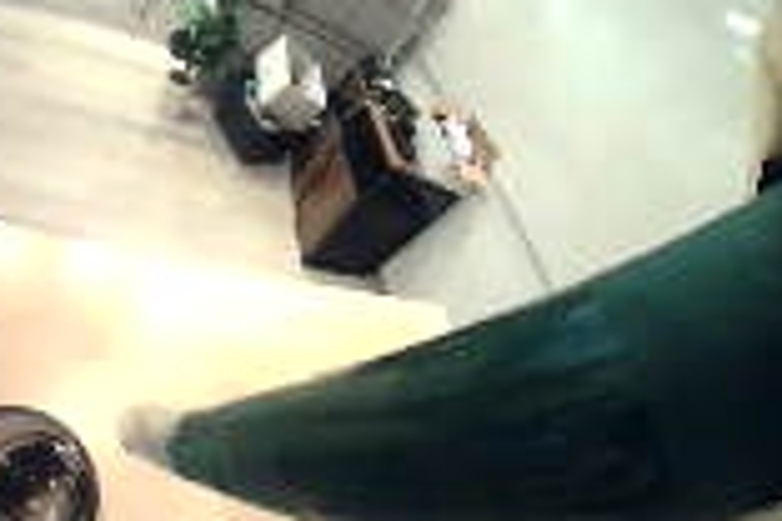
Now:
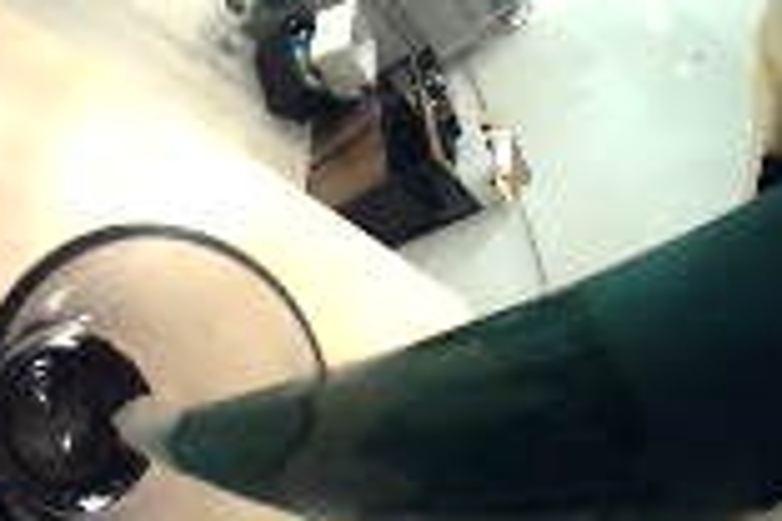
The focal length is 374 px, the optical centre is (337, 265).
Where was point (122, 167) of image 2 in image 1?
[61, 307]
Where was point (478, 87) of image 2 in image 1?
[430, 72]
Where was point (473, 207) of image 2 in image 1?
[449, 199]
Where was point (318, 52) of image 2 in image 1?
[265, 97]
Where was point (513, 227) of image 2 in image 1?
[494, 211]
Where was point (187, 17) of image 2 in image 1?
[145, 100]
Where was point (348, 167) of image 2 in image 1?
[325, 195]
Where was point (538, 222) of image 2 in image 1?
[518, 200]
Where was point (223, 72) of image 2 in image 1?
[189, 142]
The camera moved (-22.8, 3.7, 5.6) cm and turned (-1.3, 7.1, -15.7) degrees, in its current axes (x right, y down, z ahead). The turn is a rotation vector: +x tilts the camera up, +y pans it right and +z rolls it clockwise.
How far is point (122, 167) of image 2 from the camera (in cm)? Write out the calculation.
Same point in image 1: (61, 307)
Lens distortion: too large to triangulate
Depth ~ 36.1 cm
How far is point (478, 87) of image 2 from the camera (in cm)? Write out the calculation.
Same point in image 1: (430, 72)
Lens distortion: too large to triangulate
Depth ~ 187.1 cm
